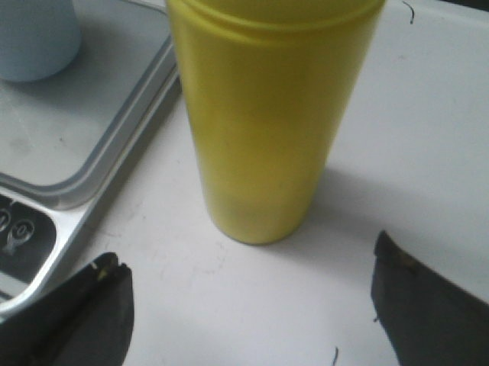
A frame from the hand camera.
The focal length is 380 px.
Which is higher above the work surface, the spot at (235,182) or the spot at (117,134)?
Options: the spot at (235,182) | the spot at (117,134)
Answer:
the spot at (235,182)
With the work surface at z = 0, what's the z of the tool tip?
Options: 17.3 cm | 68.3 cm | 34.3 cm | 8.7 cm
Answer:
8.7 cm
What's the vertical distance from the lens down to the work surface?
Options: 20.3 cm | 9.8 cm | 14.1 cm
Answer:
20.3 cm
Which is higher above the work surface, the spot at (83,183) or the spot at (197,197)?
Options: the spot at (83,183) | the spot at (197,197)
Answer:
the spot at (83,183)
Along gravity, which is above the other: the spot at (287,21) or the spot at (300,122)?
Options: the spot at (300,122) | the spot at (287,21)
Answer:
the spot at (287,21)
